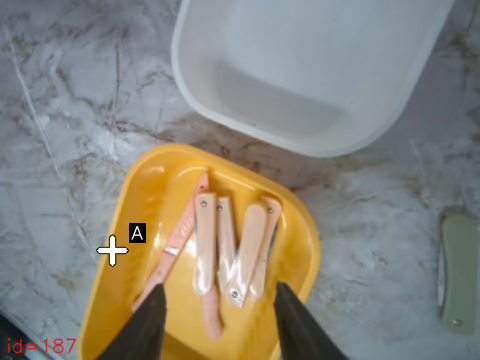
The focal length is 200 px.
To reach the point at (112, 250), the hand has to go left.
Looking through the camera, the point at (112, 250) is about 19 cm away.
